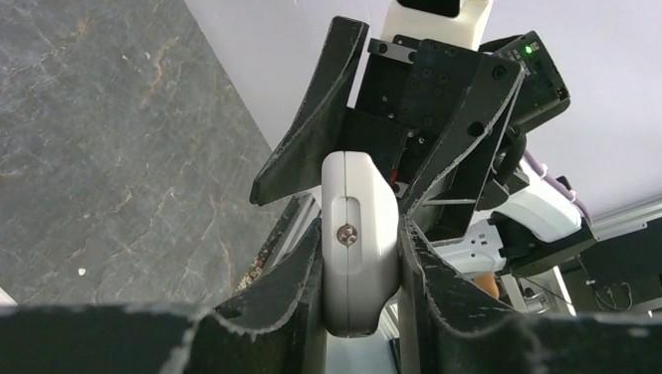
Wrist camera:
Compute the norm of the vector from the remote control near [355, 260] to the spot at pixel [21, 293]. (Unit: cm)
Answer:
35.9
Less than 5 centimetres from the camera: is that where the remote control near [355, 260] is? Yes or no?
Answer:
no
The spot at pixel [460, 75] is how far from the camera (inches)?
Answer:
9.0
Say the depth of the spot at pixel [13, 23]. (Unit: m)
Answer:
0.439
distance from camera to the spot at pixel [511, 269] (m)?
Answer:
0.557
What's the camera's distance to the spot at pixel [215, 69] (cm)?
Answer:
75.7
